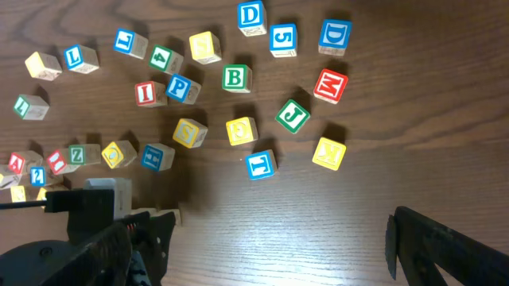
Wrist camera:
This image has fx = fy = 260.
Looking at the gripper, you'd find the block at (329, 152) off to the right in this shot.
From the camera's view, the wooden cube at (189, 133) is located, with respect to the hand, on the left.
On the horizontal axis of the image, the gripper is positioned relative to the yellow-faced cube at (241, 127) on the right.
